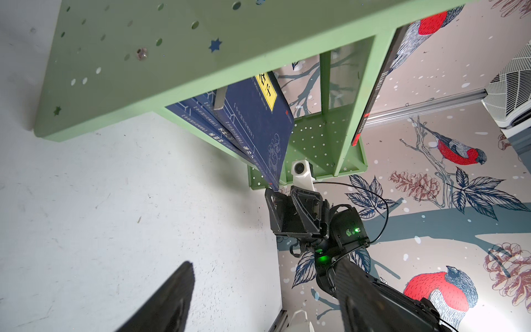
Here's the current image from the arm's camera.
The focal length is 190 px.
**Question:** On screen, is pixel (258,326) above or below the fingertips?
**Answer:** below

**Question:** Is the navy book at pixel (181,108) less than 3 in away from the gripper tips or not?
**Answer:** no

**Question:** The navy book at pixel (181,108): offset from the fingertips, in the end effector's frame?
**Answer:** left by 2.4 in, then up by 2.3 in, then forward by 3.2 in

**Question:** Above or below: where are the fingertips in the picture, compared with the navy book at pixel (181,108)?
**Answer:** below

